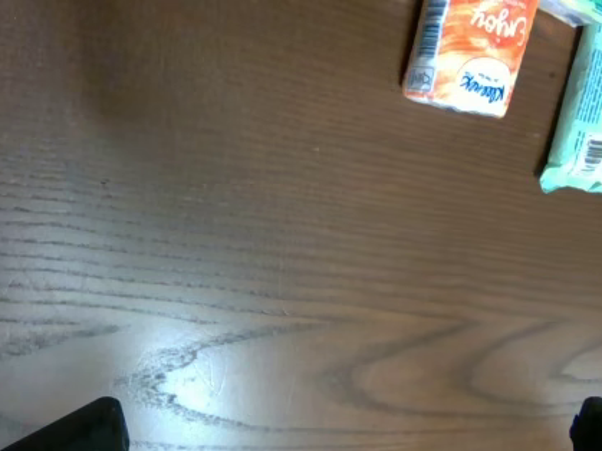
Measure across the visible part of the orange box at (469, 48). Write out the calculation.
Physical size ≈ 5.3 cm
Edge pixels: (417, 35), (520, 62)
Size in the image = sqrt((520 - 417)^2 + (62 - 35)^2) = 106 px
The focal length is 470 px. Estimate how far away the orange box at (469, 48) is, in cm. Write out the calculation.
Distance from the camera = focal length * physical size / size in the image = 470 * 5.3 / 106 = 23.5 cm
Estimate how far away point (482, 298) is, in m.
0.316
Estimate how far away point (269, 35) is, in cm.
21.2
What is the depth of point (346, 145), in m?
0.244
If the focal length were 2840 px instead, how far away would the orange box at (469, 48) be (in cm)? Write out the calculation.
Distance from the camera = focal length * physical size / size in the image = 2840 * 5.3 / 106 = 142.0 cm
